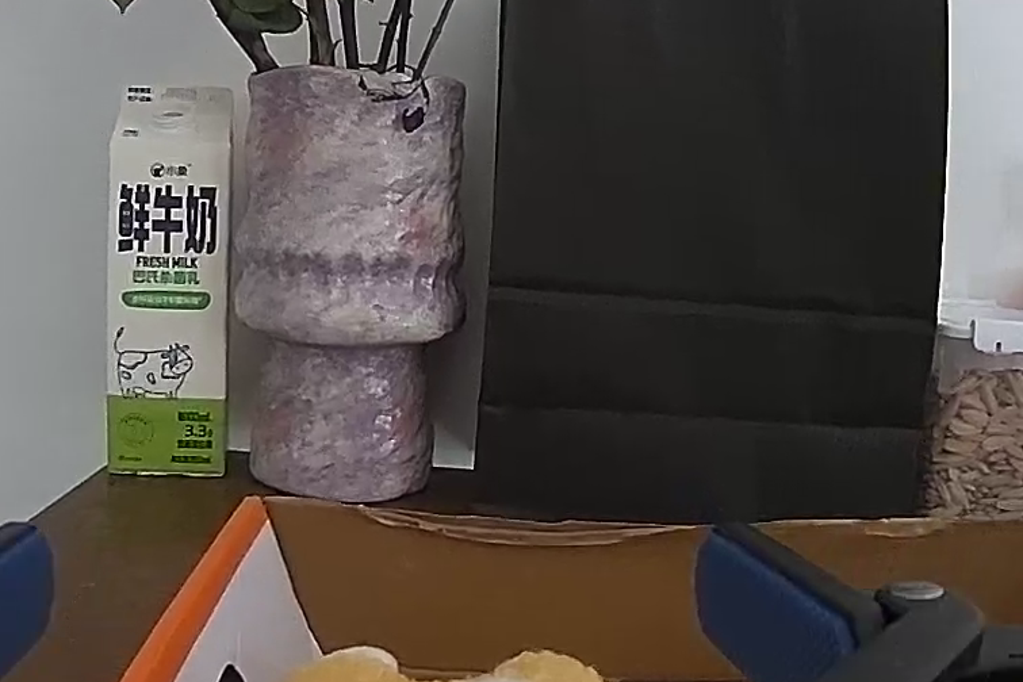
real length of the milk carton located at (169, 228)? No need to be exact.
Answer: 23 centimetres.
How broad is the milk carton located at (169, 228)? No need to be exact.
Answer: 7 centimetres.
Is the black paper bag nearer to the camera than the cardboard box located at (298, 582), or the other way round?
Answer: The cardboard box.
